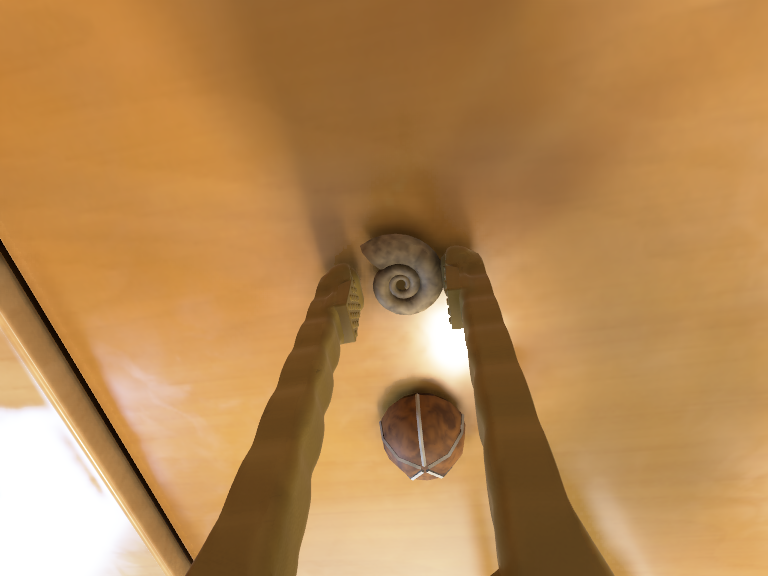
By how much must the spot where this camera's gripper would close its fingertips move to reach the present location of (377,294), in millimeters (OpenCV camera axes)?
(-11, 6, 0)

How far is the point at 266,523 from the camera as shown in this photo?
6.3cm

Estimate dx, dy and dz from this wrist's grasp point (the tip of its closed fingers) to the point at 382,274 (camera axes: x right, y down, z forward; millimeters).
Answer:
(-9, -3, -5)

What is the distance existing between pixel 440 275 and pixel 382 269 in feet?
0.089

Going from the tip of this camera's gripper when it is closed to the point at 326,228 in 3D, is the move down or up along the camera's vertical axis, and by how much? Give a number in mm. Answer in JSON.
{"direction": "up", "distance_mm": 26}

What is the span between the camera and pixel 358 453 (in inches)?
9.38

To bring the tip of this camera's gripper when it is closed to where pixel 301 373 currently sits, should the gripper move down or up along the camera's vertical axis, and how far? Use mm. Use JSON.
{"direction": "down", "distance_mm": 28}

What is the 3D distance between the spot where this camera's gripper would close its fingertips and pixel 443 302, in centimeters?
3.1

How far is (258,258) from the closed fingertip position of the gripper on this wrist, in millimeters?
76

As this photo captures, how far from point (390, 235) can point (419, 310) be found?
39 mm

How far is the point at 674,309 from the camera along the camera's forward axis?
185mm

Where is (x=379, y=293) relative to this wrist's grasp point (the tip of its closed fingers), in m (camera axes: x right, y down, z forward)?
(-0.010, 0.006, -0.001)

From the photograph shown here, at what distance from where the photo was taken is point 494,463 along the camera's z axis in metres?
0.066

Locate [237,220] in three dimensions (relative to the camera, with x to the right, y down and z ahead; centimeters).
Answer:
(-7.3, -3.4, 17.9)

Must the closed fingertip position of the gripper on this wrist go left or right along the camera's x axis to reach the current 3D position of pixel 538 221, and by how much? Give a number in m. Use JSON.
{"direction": "right", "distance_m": 0.065}

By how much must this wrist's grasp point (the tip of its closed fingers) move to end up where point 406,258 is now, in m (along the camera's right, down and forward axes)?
(0.002, -0.010, -0.012)

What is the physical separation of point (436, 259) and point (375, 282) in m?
0.031

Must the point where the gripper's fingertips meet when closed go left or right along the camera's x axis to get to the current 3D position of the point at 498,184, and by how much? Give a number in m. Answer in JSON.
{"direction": "right", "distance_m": 0.044}

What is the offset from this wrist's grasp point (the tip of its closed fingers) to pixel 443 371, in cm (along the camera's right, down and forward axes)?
(2.6, 5.1, 3.5)

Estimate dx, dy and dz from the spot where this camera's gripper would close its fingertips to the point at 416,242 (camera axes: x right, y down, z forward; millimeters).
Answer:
(6, -17, -12)
